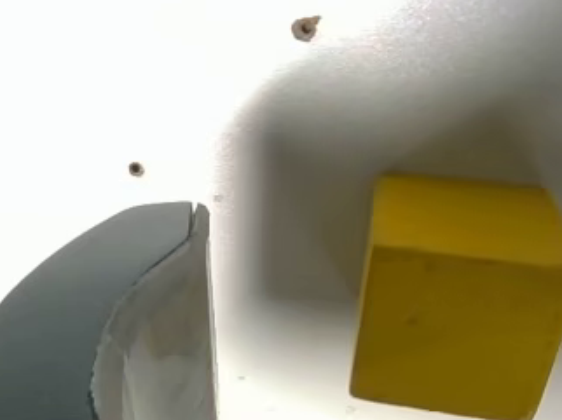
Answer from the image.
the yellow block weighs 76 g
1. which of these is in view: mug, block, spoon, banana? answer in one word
block
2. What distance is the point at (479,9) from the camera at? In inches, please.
6.2 inches
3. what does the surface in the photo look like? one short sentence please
it's a bright white surface with a couple of small holes in it.
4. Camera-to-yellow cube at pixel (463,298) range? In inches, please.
5.6 inches
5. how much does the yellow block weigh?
76 g
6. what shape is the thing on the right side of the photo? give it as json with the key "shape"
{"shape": "cube"}
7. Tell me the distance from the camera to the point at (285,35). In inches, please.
6.5 inches
